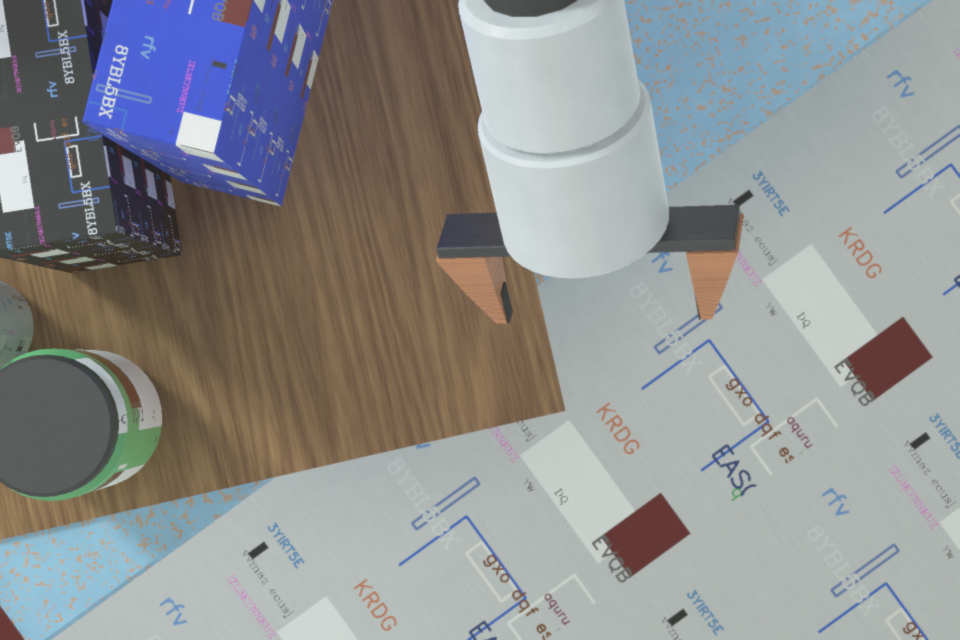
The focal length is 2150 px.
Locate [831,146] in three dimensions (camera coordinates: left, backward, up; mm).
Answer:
(-336, -2055, 166)

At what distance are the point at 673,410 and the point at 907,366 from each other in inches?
8.95

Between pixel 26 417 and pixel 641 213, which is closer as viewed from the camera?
pixel 641 213

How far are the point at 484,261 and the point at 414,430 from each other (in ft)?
0.899

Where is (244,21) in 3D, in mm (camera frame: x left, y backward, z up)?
(96, -879, 122)

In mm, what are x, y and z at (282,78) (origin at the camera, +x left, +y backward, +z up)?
(95, -1034, 116)

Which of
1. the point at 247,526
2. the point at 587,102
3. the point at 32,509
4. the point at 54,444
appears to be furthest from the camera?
the point at 247,526

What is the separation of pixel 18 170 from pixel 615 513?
3.820ft

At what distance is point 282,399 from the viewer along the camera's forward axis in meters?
1.163

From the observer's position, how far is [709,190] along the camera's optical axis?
2054mm

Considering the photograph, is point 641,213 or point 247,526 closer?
point 641,213

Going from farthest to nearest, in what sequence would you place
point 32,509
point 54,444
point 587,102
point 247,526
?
point 247,526 > point 32,509 > point 54,444 > point 587,102

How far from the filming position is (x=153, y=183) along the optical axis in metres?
1.096

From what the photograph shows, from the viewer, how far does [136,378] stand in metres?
1.118

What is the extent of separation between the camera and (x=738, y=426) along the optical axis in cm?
205.0

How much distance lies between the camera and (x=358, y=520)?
80.66 inches

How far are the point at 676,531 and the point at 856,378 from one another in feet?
0.740

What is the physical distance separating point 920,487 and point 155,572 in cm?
73.4

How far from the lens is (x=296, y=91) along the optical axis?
1104 millimetres

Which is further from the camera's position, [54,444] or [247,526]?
[247,526]

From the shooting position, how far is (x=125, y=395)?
1057 mm

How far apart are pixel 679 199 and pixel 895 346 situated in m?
0.249

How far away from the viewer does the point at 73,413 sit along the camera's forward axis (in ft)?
3.366
